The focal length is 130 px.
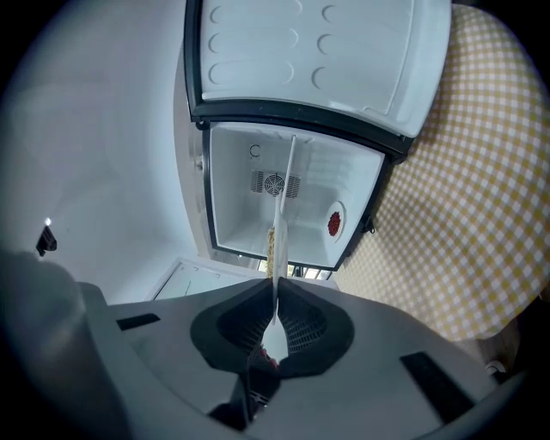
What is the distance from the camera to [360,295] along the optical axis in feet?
1.04

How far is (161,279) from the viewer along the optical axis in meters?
1.34

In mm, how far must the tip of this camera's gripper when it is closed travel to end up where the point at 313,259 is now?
368

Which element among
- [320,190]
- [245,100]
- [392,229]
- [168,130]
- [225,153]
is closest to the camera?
[245,100]

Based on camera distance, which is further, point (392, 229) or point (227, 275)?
point (227, 275)

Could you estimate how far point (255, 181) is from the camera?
0.52 m

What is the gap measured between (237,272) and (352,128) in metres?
1.84

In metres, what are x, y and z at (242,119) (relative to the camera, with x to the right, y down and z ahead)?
(-0.063, -0.186, 0.209)

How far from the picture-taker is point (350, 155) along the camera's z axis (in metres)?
0.38

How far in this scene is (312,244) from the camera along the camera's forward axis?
49.7cm

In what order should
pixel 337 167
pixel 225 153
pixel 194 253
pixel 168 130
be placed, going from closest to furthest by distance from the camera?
pixel 225 153 → pixel 337 167 → pixel 168 130 → pixel 194 253

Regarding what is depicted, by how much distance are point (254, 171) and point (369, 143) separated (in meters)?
0.40

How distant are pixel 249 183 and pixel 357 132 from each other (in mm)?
425

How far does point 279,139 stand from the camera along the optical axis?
1.344 ft

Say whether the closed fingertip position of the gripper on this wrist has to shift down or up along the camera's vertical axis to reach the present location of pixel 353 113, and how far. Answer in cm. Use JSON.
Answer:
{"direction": "up", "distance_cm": 21.9}

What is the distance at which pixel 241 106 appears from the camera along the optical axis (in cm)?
18.2

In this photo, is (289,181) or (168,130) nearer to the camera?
(289,181)

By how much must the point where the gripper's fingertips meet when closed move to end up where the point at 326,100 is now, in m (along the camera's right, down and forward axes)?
(0.086, -0.234, 0.048)

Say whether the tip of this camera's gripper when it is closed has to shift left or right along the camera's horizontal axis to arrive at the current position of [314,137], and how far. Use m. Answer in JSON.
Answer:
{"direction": "right", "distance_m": 0.093}

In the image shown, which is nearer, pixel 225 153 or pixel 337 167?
pixel 225 153

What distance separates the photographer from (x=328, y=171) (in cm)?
46.1

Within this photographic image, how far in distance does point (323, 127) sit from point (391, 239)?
29.2 centimetres

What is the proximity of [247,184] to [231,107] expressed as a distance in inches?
13.72

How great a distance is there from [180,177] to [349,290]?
1.70m

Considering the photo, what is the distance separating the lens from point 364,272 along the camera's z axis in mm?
326

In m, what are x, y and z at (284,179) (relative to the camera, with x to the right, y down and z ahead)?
(0.034, -0.147, 0.491)

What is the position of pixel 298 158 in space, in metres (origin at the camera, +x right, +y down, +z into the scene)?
(0.084, -0.218, 0.455)
